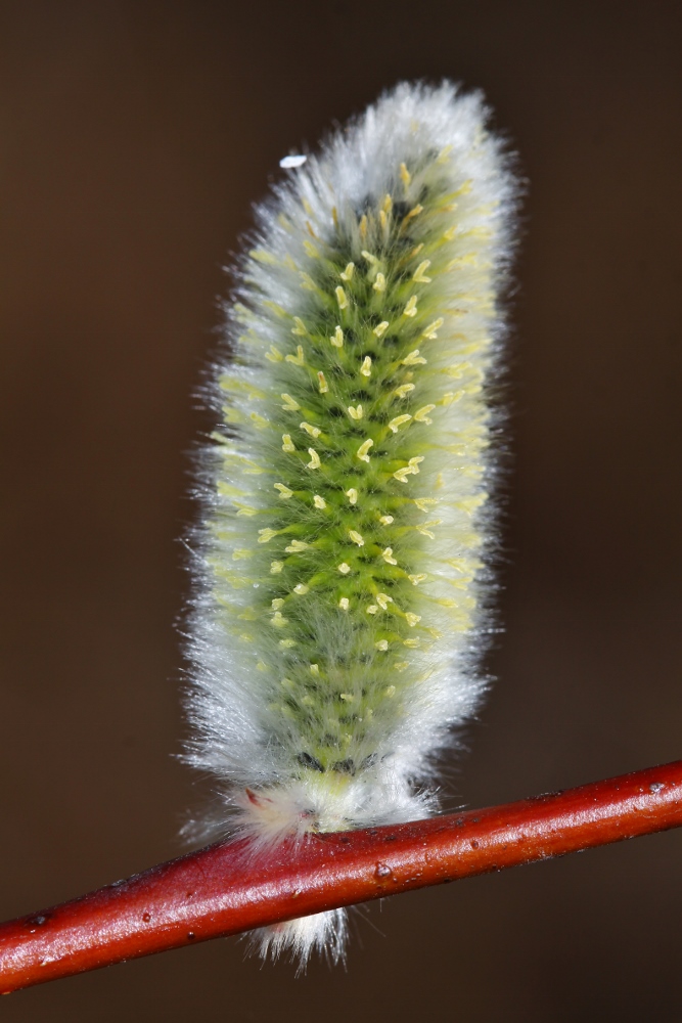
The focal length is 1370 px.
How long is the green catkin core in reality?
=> Around 2.5 cm long.
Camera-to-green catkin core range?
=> Approximately 5.5 cm.
